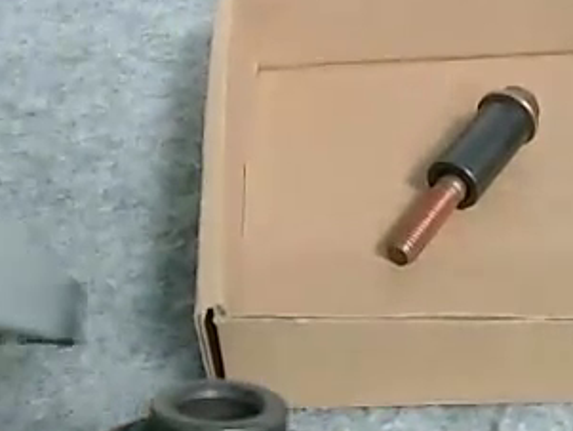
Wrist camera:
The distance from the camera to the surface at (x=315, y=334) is 195 millimetres.
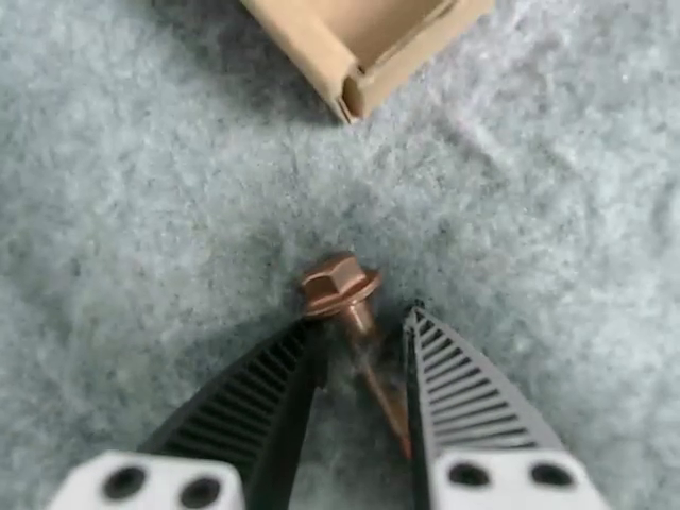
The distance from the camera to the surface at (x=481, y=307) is 116 millimetres.
